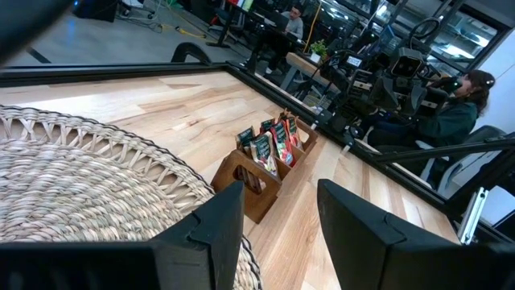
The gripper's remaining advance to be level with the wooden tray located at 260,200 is 172 mm.
